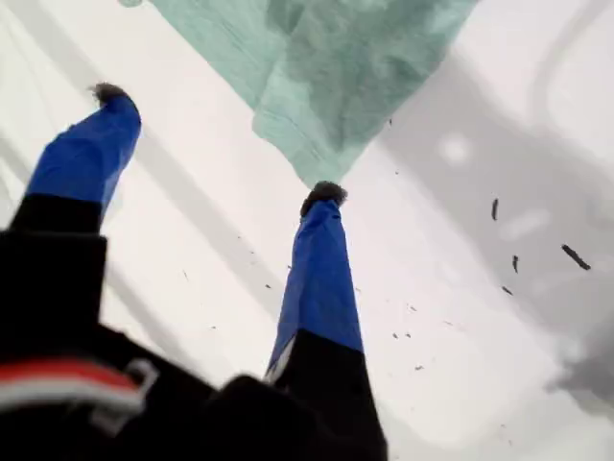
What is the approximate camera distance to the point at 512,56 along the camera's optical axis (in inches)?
7.34

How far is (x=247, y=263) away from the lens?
318 millimetres

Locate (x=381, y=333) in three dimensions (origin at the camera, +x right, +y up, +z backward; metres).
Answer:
(0.047, -0.063, -0.289)

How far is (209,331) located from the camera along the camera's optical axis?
0.376 m

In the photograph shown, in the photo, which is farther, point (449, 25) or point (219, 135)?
point (219, 135)

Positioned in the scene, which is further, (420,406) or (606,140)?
(420,406)

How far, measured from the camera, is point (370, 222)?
25.5 cm

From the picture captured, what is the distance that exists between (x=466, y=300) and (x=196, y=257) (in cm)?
18.9

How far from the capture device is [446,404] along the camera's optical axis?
0.955ft

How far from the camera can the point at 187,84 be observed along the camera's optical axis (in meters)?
0.272

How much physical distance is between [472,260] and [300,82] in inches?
4.86

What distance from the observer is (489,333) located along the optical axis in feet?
0.828

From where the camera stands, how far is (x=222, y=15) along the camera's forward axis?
9.33 inches

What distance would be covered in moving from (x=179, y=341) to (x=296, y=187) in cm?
20.7

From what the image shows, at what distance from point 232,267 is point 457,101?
18.7 cm

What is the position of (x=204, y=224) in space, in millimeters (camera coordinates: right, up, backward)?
(-68, 5, -320)

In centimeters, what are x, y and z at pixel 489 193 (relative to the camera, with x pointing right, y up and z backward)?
(8.5, 1.7, -21.6)

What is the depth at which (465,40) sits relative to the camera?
0.630 feet

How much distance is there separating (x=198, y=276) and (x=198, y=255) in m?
0.019

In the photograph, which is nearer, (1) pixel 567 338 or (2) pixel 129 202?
(1) pixel 567 338

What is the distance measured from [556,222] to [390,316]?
10.8 cm
